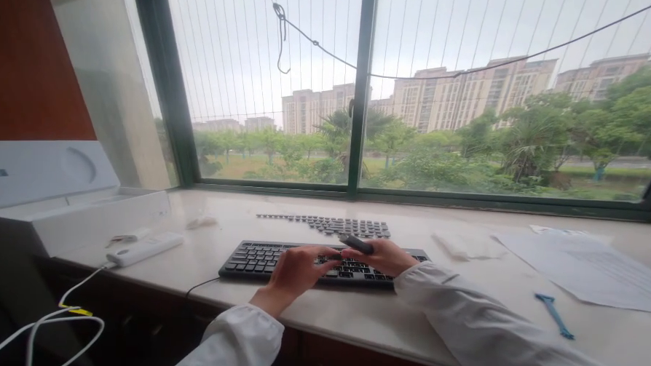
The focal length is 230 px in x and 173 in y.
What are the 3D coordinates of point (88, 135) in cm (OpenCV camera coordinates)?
(-83.1, -22.4, 72.7)

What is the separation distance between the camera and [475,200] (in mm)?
960

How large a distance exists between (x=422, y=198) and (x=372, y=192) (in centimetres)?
19.8

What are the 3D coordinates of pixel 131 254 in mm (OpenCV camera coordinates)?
(-445, 215, 455)

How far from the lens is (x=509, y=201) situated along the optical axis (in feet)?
3.12

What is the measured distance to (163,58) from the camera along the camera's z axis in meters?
1.02

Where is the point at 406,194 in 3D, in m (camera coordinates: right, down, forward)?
(0.335, 0.068, 0.980)

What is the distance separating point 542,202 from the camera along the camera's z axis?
3.024 feet

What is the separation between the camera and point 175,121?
1.13 metres

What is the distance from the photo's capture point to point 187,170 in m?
1.21

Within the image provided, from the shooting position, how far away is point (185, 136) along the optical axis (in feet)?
3.79

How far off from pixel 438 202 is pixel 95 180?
1.28 meters

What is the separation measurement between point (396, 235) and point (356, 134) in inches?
21.45

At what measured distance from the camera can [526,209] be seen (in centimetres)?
91.7

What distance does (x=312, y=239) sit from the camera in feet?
1.95

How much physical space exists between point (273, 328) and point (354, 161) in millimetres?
813
